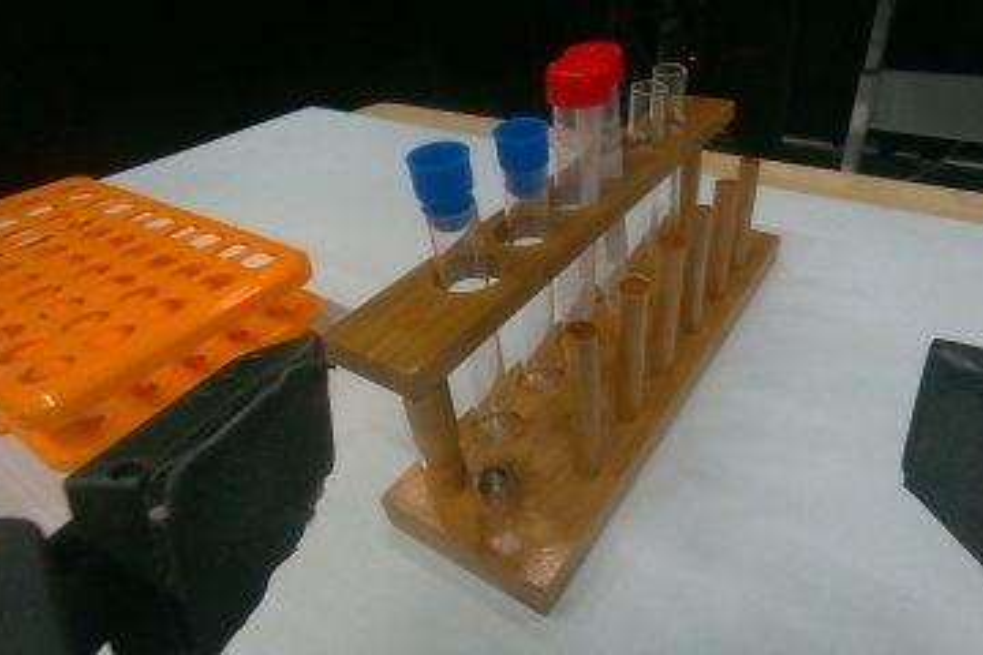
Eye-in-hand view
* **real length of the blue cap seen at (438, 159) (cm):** 2.6
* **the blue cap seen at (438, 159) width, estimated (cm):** 1.5
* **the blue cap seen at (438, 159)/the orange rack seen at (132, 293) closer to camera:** blue cap
